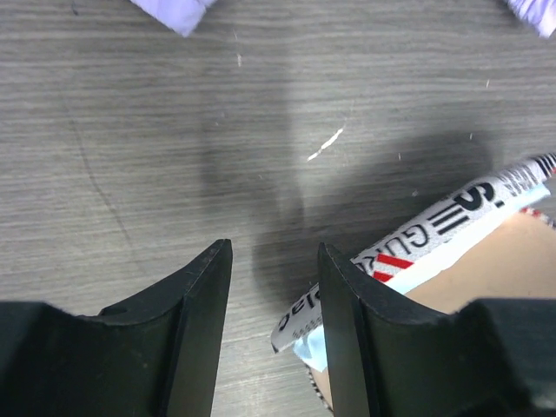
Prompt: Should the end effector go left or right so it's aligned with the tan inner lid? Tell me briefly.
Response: Right for the tan inner lid.

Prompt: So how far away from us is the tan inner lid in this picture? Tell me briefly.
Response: 18cm or so.

